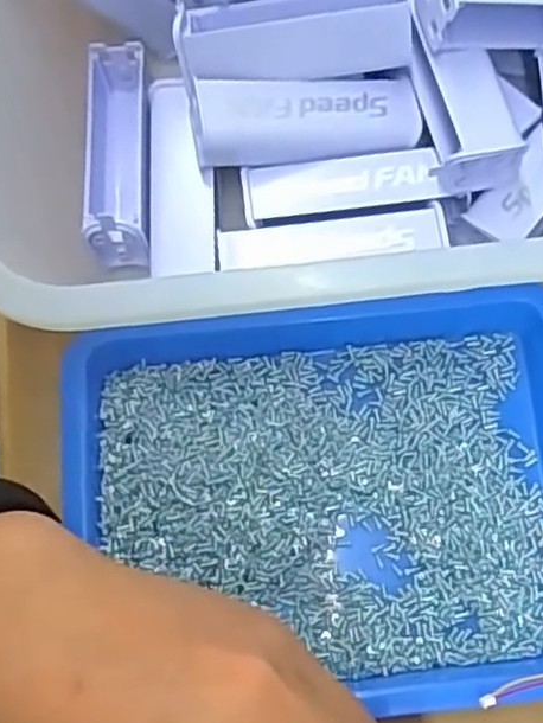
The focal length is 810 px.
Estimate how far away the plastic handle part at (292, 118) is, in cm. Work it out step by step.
Edges: (193, 124), (422, 122)
Physical size ≈ 10.4 cm
Size in pixels = √((422 - 193)² + (124 - 122)²) = 229 px
Depth = focal length · physical size / size in pixels = 810 · 10.4 / 229 = 36.8 cm
